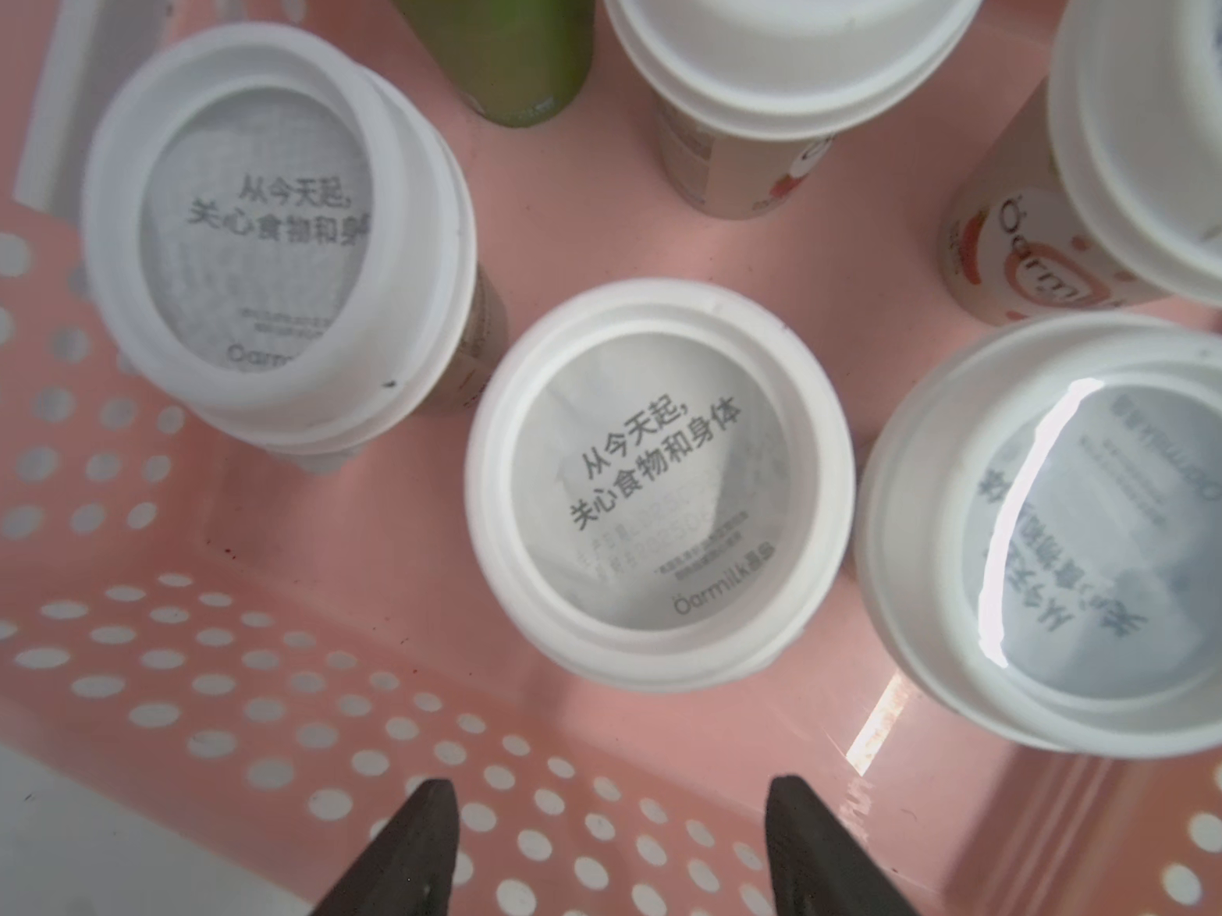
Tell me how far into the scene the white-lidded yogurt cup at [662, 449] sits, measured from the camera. 9.8 cm.
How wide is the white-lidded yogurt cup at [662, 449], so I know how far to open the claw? 6.9 cm.
